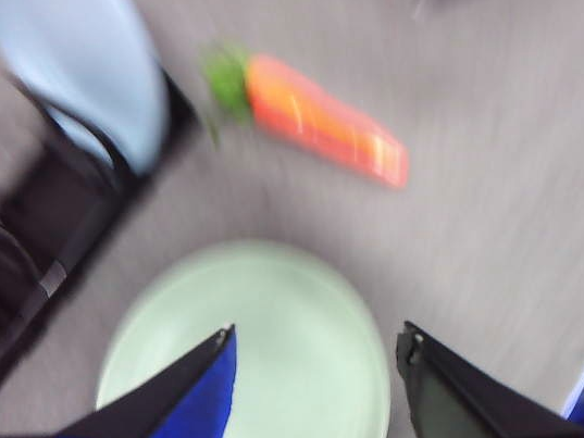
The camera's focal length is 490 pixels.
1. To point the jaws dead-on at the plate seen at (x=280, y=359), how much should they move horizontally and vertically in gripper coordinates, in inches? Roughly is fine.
left by 1 in / down by 5 in
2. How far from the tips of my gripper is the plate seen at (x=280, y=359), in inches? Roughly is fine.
8 in
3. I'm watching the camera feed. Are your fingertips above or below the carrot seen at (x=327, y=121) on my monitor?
below
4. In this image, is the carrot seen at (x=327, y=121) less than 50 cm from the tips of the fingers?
yes
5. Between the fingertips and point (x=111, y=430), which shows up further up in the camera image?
the fingertips
